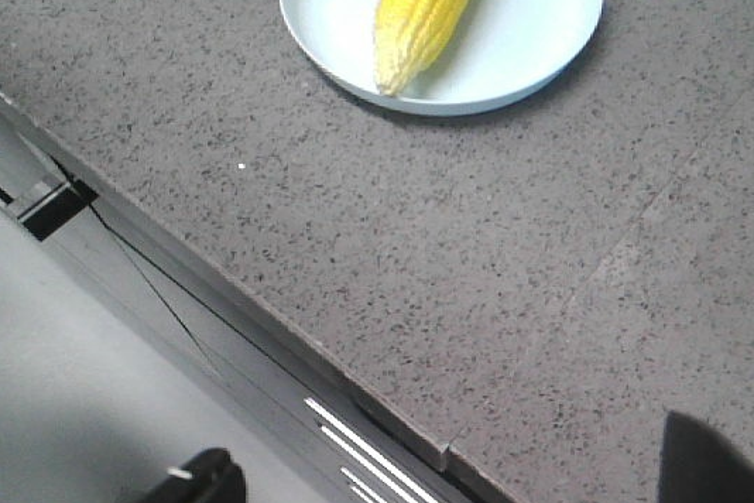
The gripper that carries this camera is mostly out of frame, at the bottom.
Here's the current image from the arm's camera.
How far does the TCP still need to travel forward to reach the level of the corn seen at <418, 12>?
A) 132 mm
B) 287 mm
B
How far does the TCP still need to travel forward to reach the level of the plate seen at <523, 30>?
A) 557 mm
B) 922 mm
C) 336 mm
C
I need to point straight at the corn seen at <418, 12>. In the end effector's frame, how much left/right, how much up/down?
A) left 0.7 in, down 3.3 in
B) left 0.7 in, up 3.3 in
B
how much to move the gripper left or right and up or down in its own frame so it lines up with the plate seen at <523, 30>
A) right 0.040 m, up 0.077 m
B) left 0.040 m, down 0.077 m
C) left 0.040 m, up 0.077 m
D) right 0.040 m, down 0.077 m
A
